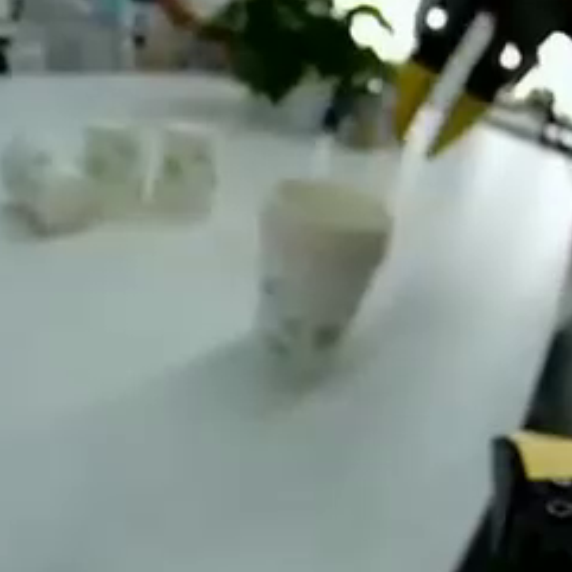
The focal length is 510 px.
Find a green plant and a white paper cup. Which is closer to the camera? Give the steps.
Green plant: at (283, 36), depth ~ 83.3 cm
White paper cup: at (323, 233), depth ~ 24.3 cm
Comparison: 24.3 < 83.3
Answer: white paper cup
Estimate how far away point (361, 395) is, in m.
0.28
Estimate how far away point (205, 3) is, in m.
1.59
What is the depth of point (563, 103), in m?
4.02
